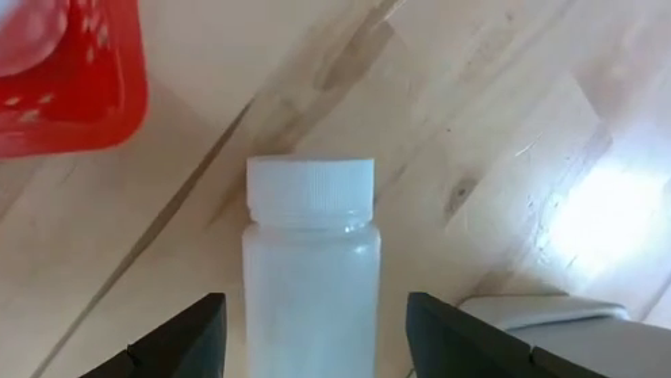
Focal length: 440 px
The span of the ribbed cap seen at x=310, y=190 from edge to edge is 1.6 cm.
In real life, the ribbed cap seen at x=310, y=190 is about 3.4 cm long.
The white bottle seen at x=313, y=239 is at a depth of 11.3 cm.
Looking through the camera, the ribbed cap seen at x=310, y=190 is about 11.1 cm away.
